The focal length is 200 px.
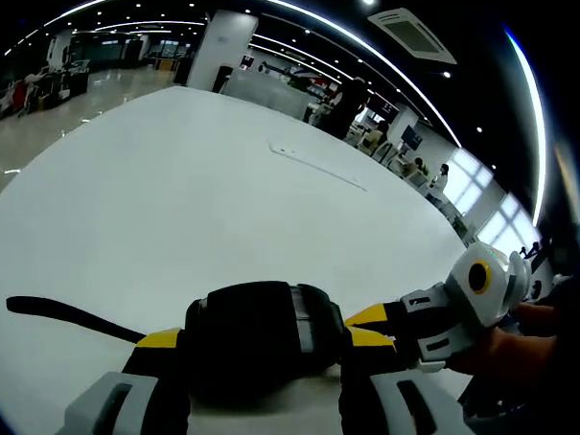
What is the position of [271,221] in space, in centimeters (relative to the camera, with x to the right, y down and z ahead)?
(-2.3, 0.5, 25.6)

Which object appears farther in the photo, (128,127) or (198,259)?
(128,127)

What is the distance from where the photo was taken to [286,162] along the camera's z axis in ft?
1.39

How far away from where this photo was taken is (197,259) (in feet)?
0.56

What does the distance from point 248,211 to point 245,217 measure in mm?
13

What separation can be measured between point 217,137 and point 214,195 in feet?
0.66

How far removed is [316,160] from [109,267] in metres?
0.51

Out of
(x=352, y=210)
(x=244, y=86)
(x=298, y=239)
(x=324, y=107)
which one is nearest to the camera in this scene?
(x=298, y=239)

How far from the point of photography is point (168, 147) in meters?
0.28

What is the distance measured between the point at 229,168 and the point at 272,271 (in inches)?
7.48

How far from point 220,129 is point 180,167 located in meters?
0.21

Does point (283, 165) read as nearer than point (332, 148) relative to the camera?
Yes

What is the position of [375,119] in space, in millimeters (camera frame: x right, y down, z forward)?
(2119, -2416, 4244)

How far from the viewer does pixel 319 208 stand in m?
0.34

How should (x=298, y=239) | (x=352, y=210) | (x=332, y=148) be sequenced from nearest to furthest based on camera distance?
(x=298, y=239) → (x=352, y=210) → (x=332, y=148)

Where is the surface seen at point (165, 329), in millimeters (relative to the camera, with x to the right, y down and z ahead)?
(-90, 81, 111)

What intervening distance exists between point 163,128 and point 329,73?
250.43 inches

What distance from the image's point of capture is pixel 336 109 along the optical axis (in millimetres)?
3021

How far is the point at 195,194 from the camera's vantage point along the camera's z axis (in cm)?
23.0

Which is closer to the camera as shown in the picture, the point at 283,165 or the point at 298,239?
the point at 298,239

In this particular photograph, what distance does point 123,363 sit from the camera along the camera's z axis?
0.243ft

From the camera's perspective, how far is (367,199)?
1.616 ft

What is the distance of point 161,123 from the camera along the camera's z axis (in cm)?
33.8
